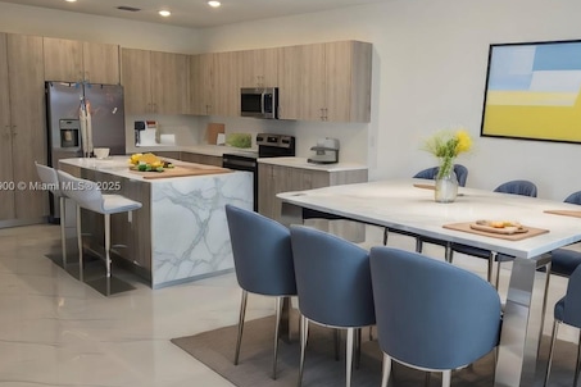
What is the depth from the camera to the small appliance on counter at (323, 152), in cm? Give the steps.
Opposite edges: (308, 154), (338, 154)
True size across the line of sight ≈ 35.1 cm
Size in pixels = 338 - 308 = 30 px
Focal length ≈ 540 px
Distance = focal length · true size / size in pixels = 540 · 35.1 / 30 = 631.8 cm
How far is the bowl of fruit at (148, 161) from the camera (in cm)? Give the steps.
Opposite edges: (128, 162), (172, 164)
True size across the line of sight ≈ 37.7 cm
Size in pixels = √((172 - 128)² + (164 - 162)²) = 44 px
Distance = focal length · true size / size in pixels = 540 · 37.7 / 44 = 462.7 cm
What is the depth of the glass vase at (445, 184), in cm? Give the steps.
Opposite edges: (451, 165), (451, 202)
True size across the line of sight ≈ 22.3 cm
Size in pixels = 202 - 165 = 37 px
Distance = focal length · true size / size in pixels = 540 · 22.3 / 37 = 325.5 cm
